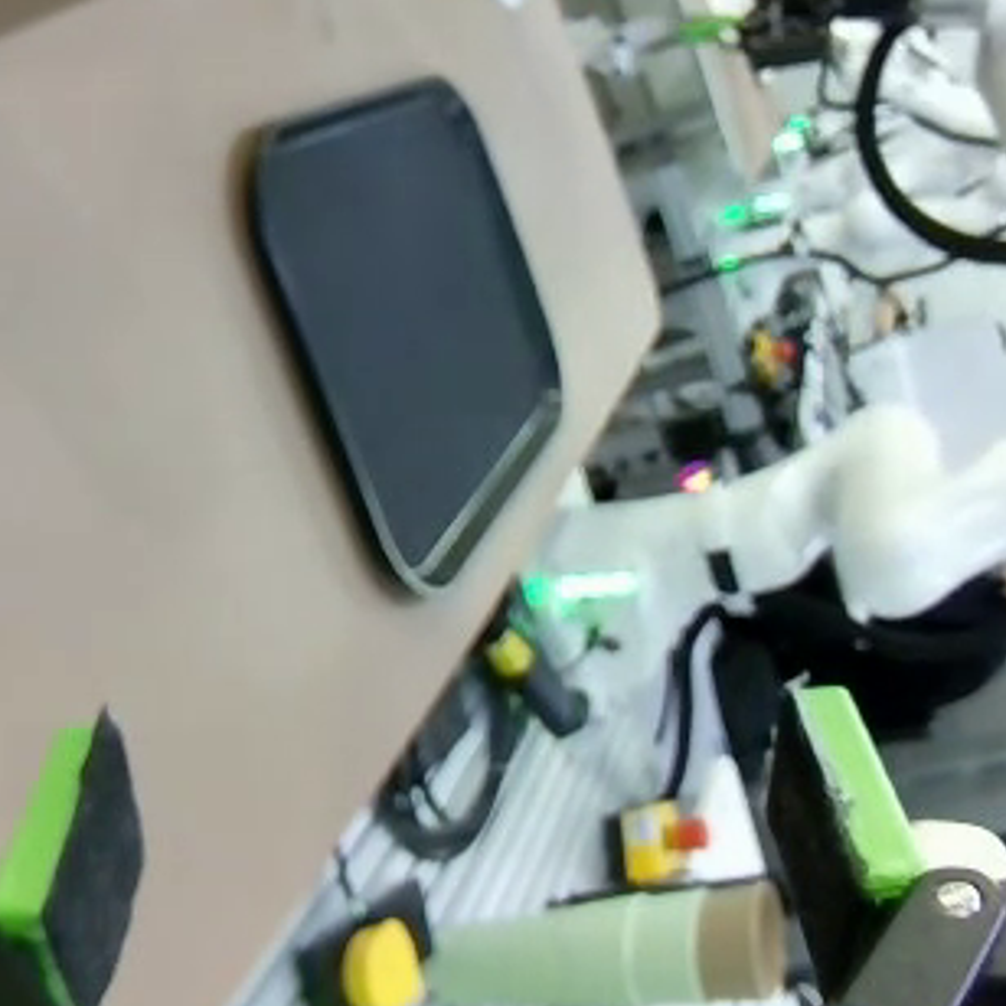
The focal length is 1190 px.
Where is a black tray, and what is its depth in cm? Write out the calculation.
Position in the image: (400, 279)
Edges: (340, 108), (486, 523)
Size in the image = sqrt((486 - 340)**2 + (523 - 108)**2) = 440 px
Actual size ~ 26.1 cm
Depth = focal length * actual size / size in the image = 1190 * 26.1 / 440 = 70.6 cm
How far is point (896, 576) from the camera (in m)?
0.97
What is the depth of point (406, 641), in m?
0.60
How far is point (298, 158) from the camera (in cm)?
62.5
